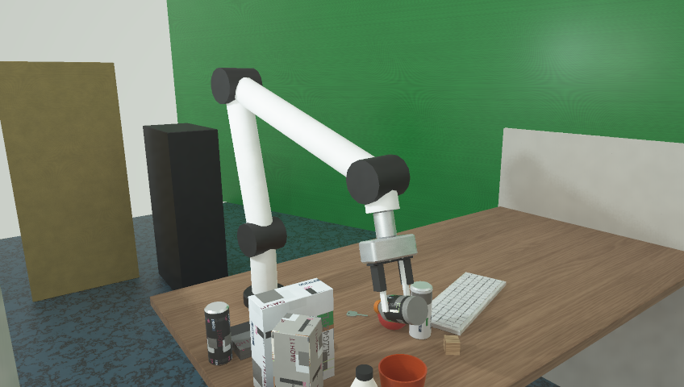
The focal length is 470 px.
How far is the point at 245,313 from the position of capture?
1287 millimetres

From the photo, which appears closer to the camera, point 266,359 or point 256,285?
point 266,359

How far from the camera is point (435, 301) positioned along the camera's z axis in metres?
1.309

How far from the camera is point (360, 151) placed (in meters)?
1.019

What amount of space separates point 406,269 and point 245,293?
0.534 m

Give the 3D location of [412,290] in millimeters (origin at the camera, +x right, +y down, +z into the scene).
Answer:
(169, 232, 1126)

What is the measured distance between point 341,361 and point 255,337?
0.234m

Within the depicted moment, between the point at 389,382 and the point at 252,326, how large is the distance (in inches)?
11.39

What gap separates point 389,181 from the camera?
0.963 metres

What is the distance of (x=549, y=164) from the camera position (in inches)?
82.13

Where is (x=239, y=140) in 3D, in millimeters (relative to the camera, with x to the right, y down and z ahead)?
(-270, -140, 1247)

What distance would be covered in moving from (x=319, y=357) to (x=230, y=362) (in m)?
0.296

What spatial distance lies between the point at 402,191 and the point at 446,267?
66.2 cm

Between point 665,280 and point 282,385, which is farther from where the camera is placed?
point 665,280

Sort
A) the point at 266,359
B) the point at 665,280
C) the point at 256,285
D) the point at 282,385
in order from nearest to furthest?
the point at 282,385, the point at 266,359, the point at 256,285, the point at 665,280

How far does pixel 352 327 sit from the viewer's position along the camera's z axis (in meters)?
1.206

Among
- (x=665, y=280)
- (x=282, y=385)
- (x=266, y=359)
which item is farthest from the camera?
(x=665, y=280)

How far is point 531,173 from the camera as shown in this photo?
2163 millimetres

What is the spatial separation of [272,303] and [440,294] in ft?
2.030

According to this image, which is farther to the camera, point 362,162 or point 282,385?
point 362,162

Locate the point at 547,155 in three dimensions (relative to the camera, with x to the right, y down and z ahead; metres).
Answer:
(0.909, -0.170, 2.089)

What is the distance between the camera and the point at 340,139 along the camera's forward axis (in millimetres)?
1047

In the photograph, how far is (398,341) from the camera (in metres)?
1.141
